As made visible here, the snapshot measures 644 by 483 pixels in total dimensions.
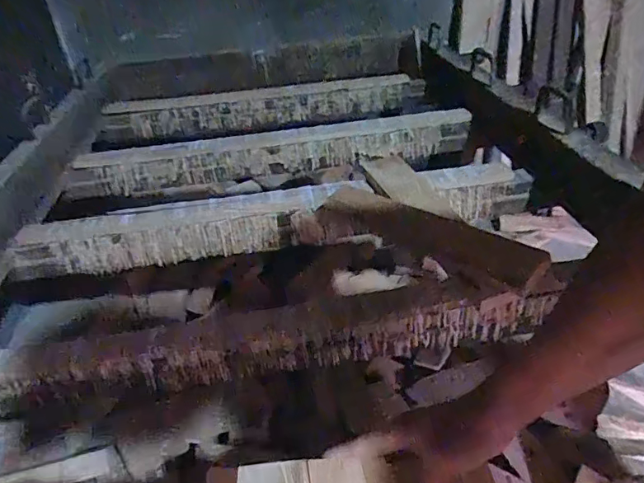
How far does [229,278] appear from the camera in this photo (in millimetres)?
1337

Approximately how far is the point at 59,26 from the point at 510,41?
1365mm

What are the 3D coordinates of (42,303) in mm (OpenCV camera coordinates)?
(-649, 144, 1107)

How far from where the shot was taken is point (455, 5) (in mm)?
1548

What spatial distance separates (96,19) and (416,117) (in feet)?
2.53

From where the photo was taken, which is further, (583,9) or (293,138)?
(583,9)

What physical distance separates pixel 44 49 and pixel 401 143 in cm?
91.6

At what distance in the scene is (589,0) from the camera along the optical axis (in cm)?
163.1

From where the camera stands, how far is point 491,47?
1.62 metres

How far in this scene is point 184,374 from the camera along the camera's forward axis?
64.6cm

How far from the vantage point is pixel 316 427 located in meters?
1.15

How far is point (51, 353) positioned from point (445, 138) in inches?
36.60

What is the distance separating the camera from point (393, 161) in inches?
45.12

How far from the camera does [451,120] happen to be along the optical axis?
3.779ft

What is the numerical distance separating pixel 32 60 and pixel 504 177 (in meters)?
1.14

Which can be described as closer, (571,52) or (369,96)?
(369,96)

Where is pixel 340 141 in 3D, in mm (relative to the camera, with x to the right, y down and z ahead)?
(45, -237, 1128)

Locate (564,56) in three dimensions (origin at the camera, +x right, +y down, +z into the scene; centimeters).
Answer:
(85.2, -65.1, 167.7)

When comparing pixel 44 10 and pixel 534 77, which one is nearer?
pixel 44 10

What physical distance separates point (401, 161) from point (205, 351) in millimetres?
699

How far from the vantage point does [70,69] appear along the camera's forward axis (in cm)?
131.2

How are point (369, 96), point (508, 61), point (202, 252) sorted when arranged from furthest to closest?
point (508, 61) > point (369, 96) > point (202, 252)

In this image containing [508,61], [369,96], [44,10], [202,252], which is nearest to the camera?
[202,252]
